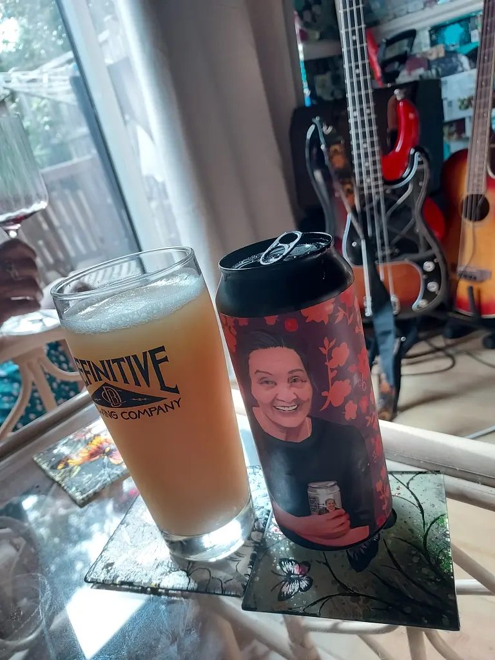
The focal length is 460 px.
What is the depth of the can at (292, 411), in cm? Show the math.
Endpoints: (270, 238), (354, 547)
True size ≈ 16.5 cm
Size in the image = √((354 - 270)² + (547 - 238)²) = 320 px
Depth = focal length × true size / size in the image = 460 × 16.5 / 320 = 23.7 cm
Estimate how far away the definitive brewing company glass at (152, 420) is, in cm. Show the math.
Endpoints: (118, 257), (219, 560)
True size ≈ 17.5 cm
Size in the image = √((219 - 118)² + (560 - 257)²) = 319 px
Depth = focal length × true size / size in the image = 460 × 17.5 / 319 = 25.2 cm
